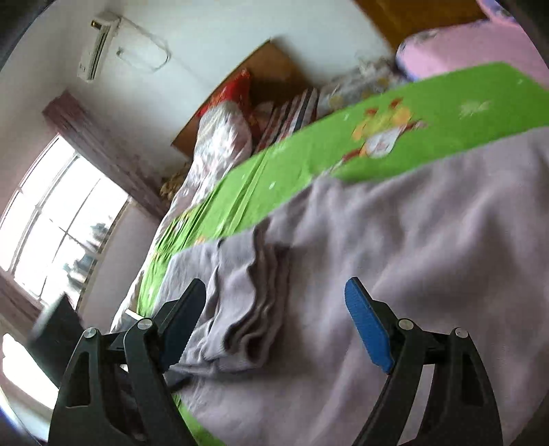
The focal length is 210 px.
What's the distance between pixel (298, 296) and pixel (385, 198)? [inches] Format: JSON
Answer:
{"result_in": 4.4}
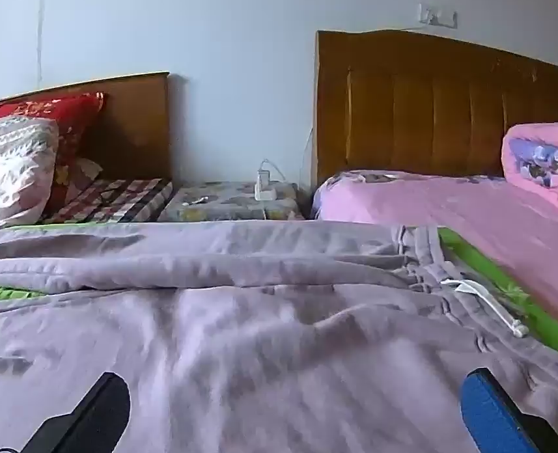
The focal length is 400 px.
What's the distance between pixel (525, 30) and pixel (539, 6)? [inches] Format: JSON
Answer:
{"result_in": 7.7}
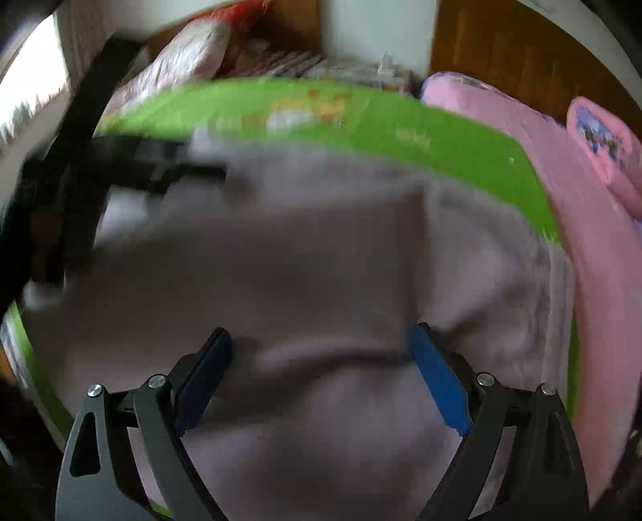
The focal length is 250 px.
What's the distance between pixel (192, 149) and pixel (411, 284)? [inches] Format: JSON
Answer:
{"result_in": 9.5}
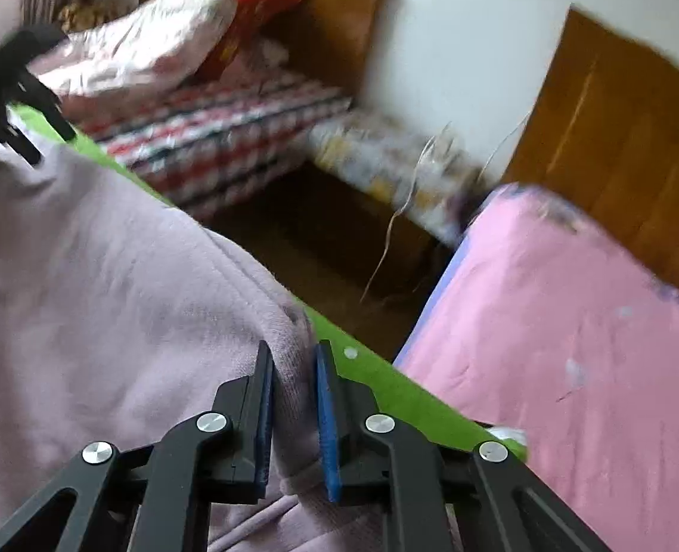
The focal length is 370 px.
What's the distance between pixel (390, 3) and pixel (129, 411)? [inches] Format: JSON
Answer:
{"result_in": 55.0}
